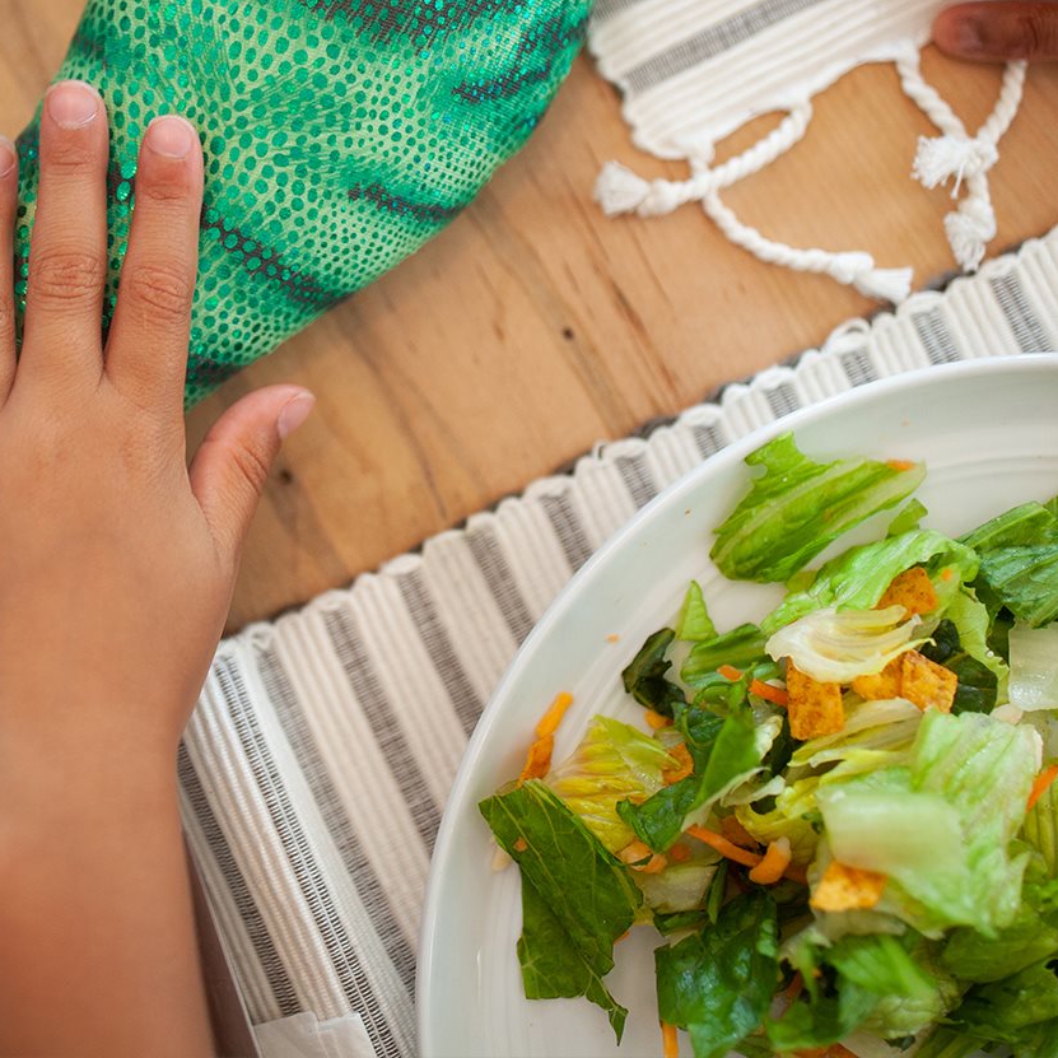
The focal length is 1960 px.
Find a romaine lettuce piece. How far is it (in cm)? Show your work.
Location: (562, 898)
Edges: (529, 782), (620, 1038)
Apparent size = √((620 - 529)² + (1038 - 782)²) = 272 px
True size ≈ 5.8 cm
Distance from the camera = focal length · true size / apparent size = 1960 · 5.8 / 272 = 41.8 cm
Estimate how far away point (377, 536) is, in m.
0.479
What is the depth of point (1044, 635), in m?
0.426
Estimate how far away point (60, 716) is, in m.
0.398
